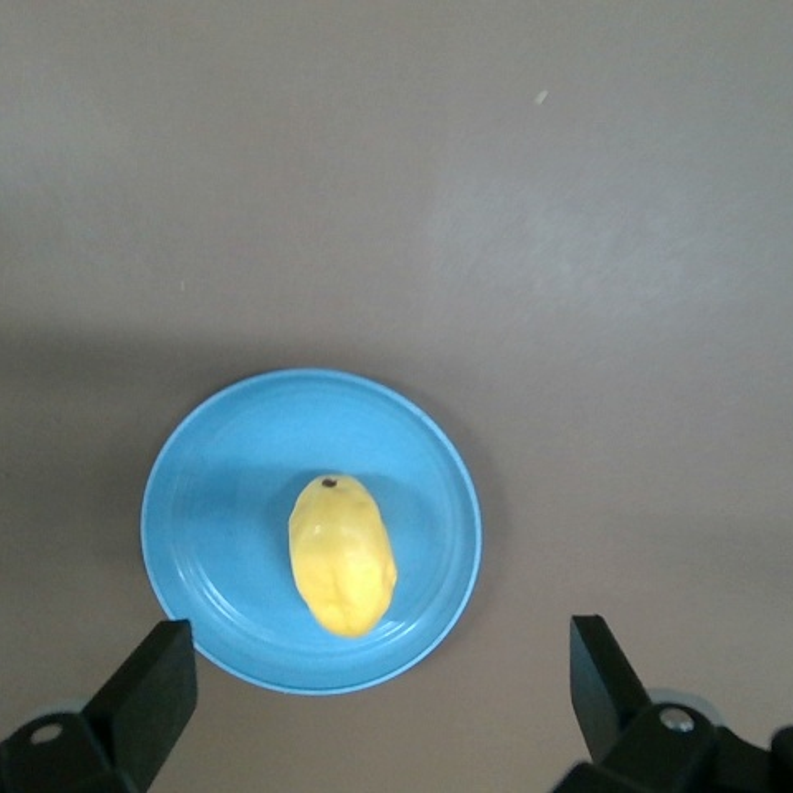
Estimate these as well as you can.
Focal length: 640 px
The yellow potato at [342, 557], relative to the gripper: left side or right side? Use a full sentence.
With respect to the fingers, the yellow potato at [342, 557] is located on the left.
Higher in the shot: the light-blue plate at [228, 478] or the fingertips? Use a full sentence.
In the shot, the light-blue plate at [228, 478] appears higher than the fingertips.
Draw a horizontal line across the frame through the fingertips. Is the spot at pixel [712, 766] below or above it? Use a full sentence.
The spot at pixel [712, 766] appears below the fingertips in the frame.
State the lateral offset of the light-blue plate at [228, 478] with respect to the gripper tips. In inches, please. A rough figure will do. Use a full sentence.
To line the gripper up with the light-blue plate at [228, 478], it needs to move 4 inches left.
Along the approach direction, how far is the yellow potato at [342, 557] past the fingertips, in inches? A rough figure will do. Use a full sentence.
Looking down the gripper's axis, the fingertips are behind the yellow potato at [342, 557] by 6 inches.
